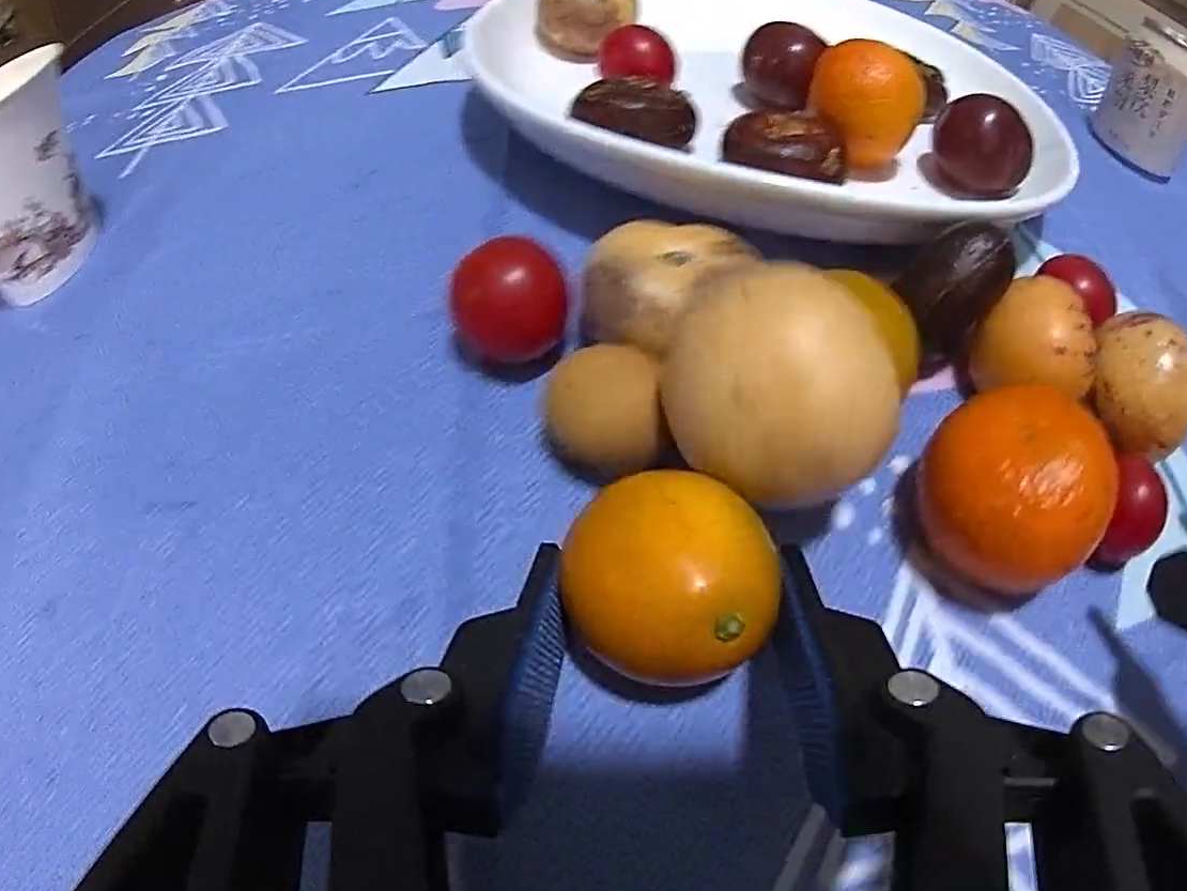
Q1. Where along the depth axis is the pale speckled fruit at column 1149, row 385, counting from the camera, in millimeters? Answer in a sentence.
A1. The range from the camera to the pale speckled fruit at column 1149, row 385 is 136mm.

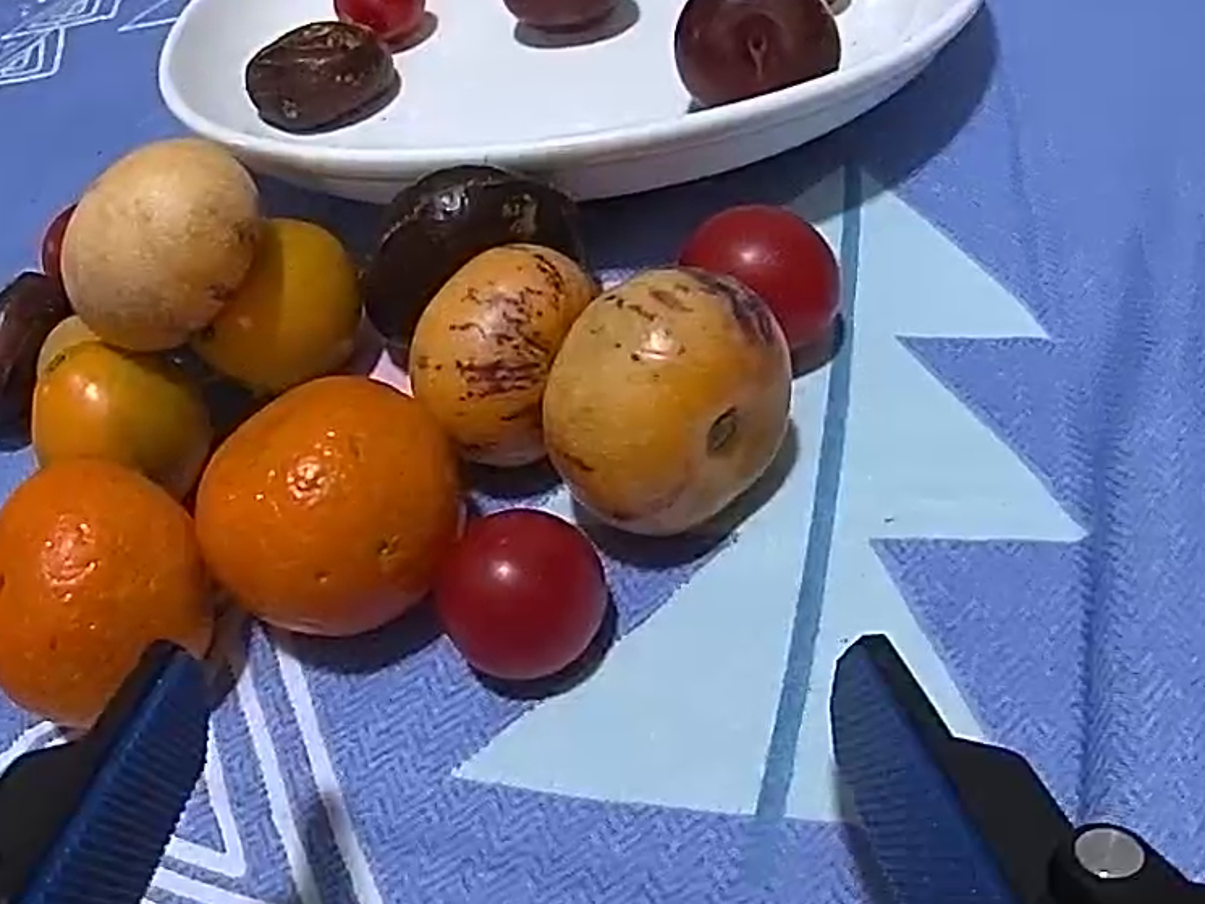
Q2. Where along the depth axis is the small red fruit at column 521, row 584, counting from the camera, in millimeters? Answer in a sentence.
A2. The range from the camera to the small red fruit at column 521, row 584 is 148mm.

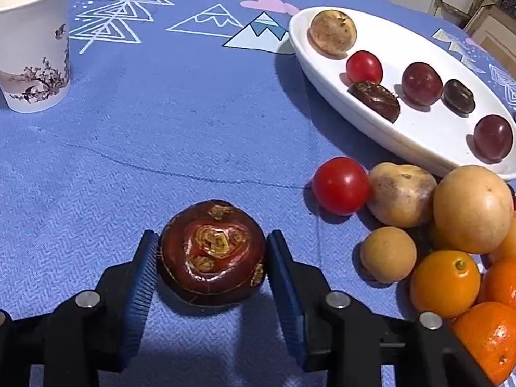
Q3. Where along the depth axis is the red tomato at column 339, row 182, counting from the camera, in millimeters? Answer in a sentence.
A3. The range from the camera to the red tomato at column 339, row 182 is 149mm.

